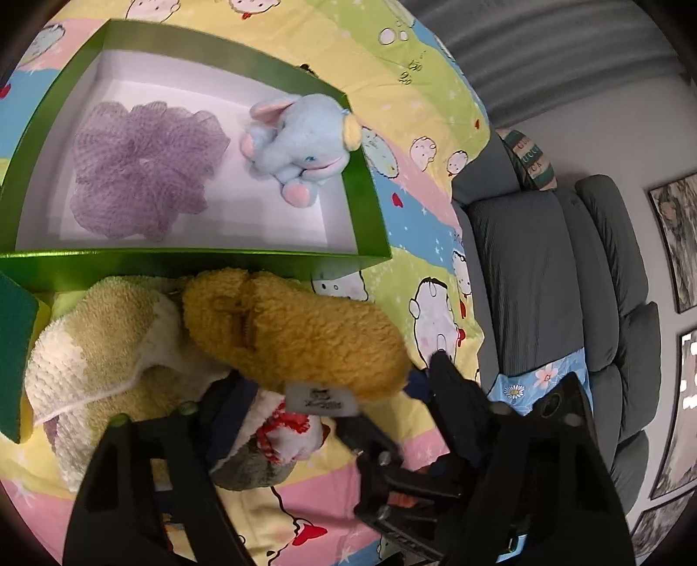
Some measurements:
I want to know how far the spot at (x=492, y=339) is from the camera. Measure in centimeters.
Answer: Approximately 68 centimeters.
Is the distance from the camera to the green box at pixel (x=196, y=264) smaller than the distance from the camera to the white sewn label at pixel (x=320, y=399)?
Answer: No
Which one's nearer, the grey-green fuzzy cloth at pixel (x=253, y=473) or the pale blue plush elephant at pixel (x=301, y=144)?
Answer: The grey-green fuzzy cloth is the nearer one.
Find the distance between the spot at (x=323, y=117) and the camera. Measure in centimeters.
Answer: Approximately 17 centimeters.
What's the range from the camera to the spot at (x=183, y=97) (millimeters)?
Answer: 168 millimeters.
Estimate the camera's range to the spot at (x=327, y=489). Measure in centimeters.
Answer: 18 centimeters or so.
